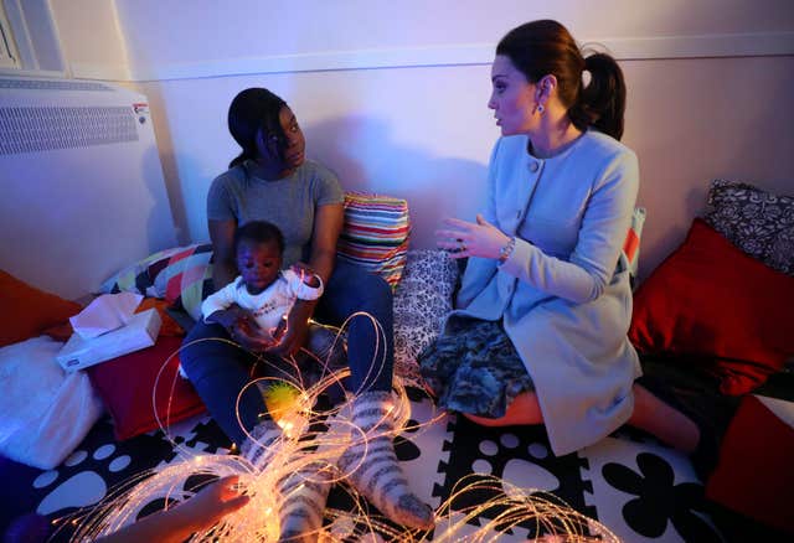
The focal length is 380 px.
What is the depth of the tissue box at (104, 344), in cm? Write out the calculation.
Opposite edges: (56, 359), (161, 324)
Physical span ≈ 40.7 cm
Apparent span = √((161 - 56)² + (359 - 324)²) = 111 px
Depth = focal length · physical span / apparent span = 380 · 40.7 / 111 = 139.3 cm
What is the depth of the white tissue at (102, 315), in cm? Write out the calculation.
Opposite edges: (70, 325), (143, 297)
Physical span ≈ 30.1 cm
Apparent span = √((143 - 70)² + (325 - 297)²) = 78 px
Depth = focal length · physical span / apparent span = 380 · 30.1 / 78 = 146.6 cm
